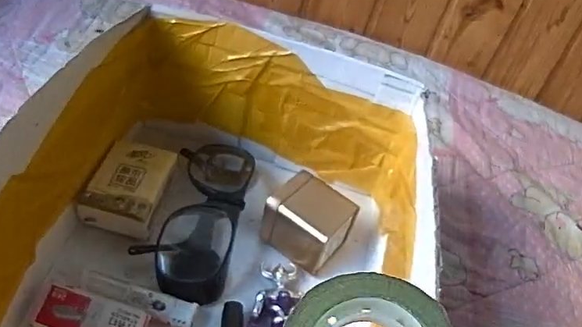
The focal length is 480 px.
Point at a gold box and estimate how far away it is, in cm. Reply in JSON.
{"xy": [307, 218], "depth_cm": 32.1}
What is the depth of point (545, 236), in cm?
46.2
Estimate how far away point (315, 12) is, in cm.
60.0
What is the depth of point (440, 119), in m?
0.544
